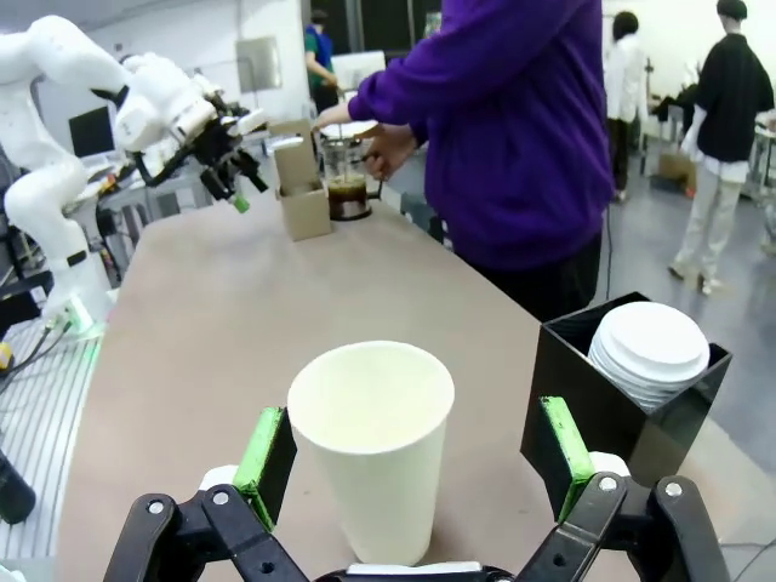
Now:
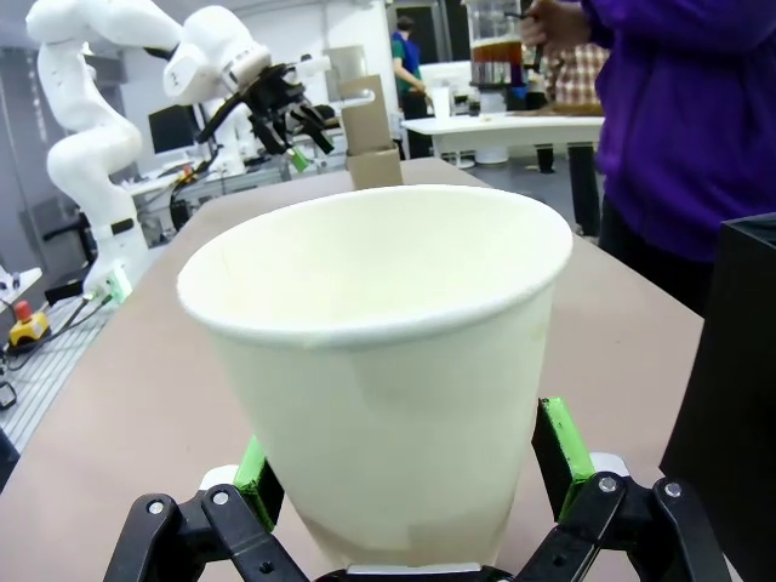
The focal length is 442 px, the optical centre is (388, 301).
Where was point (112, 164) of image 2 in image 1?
[64, 200]
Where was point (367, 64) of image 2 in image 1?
[280, 56]
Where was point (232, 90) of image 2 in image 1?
[179, 140]
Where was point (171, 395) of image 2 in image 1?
[181, 423]
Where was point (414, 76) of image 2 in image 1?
[326, 70]
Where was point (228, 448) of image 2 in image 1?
[239, 458]
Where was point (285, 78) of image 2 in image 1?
[228, 132]
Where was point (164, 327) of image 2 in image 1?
[152, 364]
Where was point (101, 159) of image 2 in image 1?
[54, 196]
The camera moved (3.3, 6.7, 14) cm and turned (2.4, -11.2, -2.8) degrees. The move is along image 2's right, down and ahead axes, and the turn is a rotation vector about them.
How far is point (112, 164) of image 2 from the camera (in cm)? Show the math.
In image 1: (64, 200)
Lens distortion: too large to triangulate
Depth ≈ 77.7 cm
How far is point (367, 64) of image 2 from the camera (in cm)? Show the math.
In image 1: (280, 56)
Lens distortion: too large to triangulate
Depth ≈ 570.8 cm
